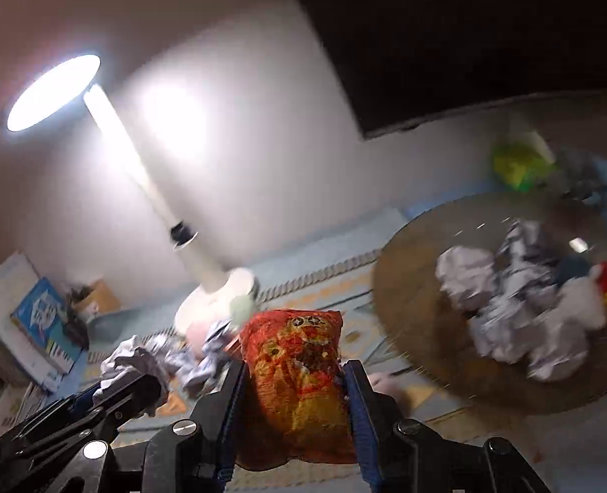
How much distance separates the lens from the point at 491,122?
1.404 ft

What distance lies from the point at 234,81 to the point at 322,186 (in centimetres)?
22.1

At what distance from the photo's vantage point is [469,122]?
1.424 feet

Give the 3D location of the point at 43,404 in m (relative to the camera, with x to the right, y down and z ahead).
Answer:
(-0.614, 0.342, 0.453)

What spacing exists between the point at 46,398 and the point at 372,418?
2.623 feet

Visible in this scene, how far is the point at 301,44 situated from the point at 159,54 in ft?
0.71

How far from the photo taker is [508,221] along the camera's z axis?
282 mm

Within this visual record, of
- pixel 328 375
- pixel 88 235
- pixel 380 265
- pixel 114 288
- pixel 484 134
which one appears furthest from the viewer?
pixel 114 288

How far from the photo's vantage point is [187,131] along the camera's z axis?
0.45 metres

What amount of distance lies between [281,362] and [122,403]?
0.14 metres

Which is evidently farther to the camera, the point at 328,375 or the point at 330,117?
the point at 330,117

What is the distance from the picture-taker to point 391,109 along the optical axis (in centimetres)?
33.9

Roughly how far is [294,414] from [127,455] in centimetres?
5.6

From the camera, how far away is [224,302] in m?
0.46

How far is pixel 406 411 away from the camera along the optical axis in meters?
0.22

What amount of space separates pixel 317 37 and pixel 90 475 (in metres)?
0.40

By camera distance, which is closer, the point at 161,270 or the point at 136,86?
the point at 136,86

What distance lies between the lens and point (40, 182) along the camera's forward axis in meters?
0.47

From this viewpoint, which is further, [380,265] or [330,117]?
[330,117]

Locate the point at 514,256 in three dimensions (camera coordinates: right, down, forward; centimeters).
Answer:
(20.0, 0.3, 24.2)

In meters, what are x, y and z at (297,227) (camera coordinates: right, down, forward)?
(-0.011, -0.033, 0.528)

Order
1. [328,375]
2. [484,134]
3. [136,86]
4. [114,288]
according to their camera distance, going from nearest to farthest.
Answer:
1. [328,375]
2. [136,86]
3. [484,134]
4. [114,288]

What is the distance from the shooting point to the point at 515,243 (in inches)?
9.73
